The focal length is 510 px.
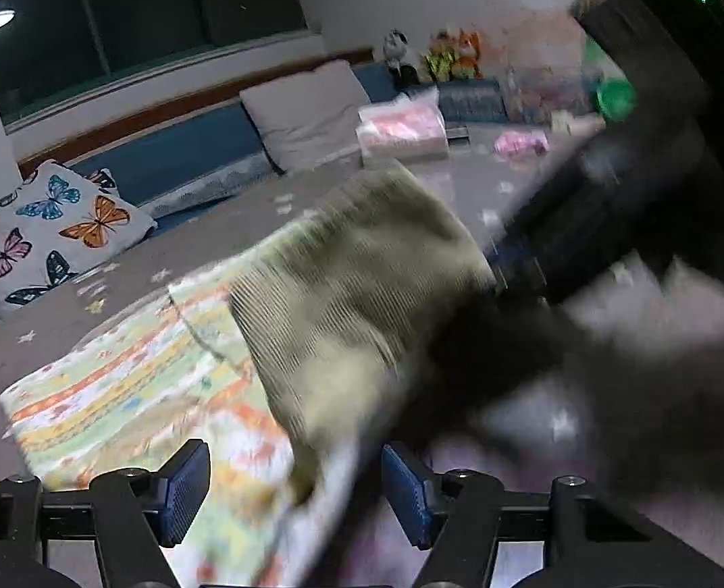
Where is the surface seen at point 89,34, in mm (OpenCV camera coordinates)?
(-1411, -1450, 2153)

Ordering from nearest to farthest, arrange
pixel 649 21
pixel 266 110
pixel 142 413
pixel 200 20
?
pixel 649 21 < pixel 142 413 < pixel 266 110 < pixel 200 20

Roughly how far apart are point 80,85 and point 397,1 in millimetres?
1776

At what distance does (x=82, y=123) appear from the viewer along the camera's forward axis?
207.9 cm

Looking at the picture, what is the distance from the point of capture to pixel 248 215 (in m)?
0.603

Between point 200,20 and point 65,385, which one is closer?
point 65,385

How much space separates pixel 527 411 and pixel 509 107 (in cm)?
208.4

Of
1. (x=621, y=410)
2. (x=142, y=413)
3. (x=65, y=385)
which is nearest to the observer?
(x=621, y=410)

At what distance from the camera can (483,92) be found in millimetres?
2114

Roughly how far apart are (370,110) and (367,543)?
61.5 centimetres

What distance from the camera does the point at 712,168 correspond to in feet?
0.459

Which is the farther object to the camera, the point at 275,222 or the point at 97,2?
the point at 97,2

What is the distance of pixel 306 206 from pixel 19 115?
2.284 meters

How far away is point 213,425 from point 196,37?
2.953 meters

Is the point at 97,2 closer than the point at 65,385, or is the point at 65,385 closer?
the point at 65,385

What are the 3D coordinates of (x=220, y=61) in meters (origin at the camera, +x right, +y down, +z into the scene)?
(-0.760, -1.339, 2.544)

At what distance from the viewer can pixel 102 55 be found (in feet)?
7.349

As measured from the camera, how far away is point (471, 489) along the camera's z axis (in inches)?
3.77

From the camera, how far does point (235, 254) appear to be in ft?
1.616

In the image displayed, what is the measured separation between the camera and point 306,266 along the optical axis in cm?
17.5

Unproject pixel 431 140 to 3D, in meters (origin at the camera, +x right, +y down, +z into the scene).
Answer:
(0.098, -0.208, 0.652)

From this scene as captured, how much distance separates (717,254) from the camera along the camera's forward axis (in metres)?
0.159
